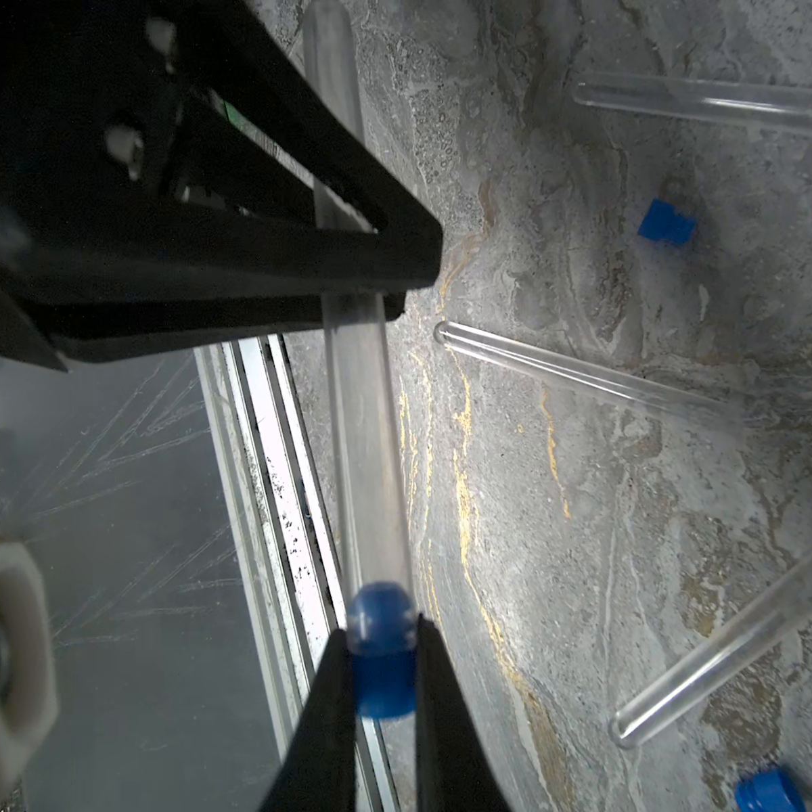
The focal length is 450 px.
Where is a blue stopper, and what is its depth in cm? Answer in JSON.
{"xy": [382, 660], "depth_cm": 8.5}
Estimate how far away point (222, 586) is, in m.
0.347
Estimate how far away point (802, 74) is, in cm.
18.9
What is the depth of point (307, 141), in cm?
9.5
